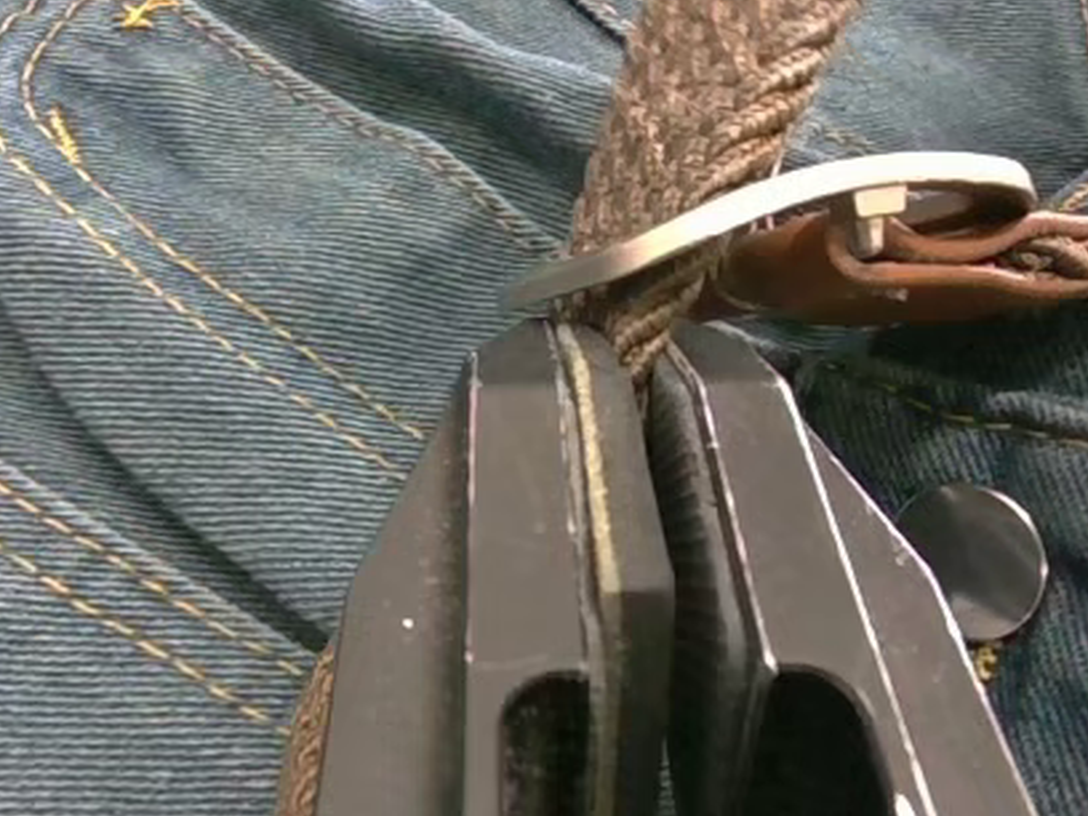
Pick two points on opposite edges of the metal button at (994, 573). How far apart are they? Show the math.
Physical size ≈ 1.4 cm
Edge pixels: (943, 487), (1025, 624)
Apparent size = √((1025 - 943)² + (624 - 487)²) = 160 px
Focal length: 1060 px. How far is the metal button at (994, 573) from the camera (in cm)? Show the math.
Depth = focal length · physical size / apparent size = 1060 · 1.4 / 160 = 9.3 cm
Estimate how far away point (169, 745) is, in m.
0.117
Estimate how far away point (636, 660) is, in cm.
6.3
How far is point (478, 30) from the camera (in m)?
0.184
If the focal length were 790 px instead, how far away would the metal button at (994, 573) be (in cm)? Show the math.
Depth = focal length · physical size / apparent size = 790 · 1.4 / 160 = 6.9 cm
